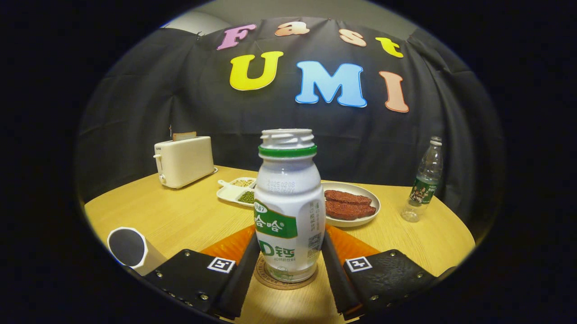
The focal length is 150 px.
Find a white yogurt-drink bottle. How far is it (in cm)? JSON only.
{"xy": [288, 211], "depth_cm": 8.5}
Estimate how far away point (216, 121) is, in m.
0.844
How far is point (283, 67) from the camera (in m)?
0.661
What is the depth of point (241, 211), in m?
0.320
